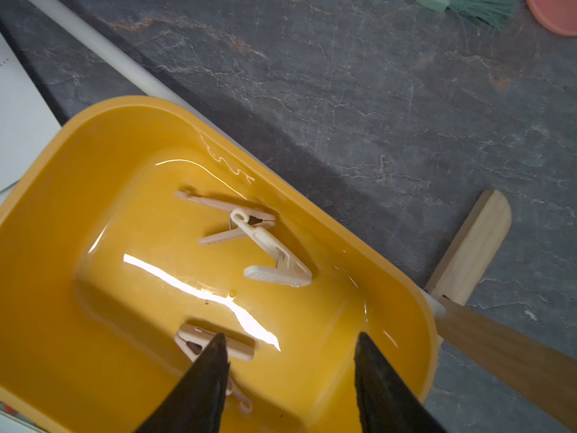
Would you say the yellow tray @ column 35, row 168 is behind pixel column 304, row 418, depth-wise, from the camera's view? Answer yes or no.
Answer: No
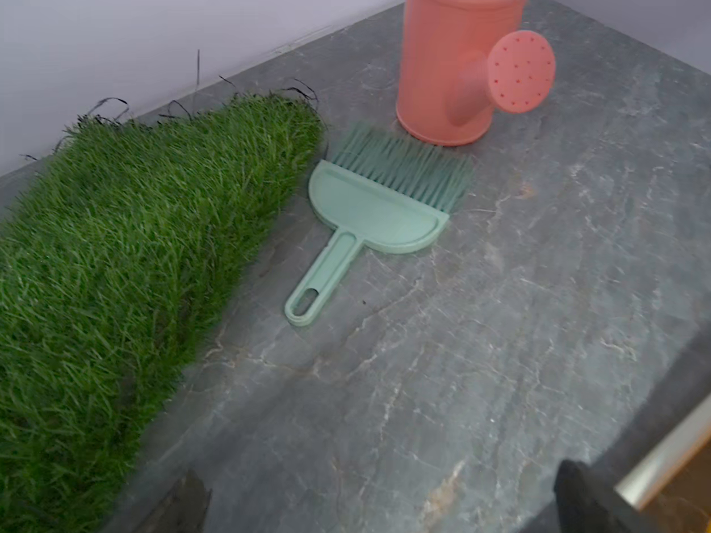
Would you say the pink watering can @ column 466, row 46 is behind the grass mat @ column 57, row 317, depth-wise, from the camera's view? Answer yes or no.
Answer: Yes
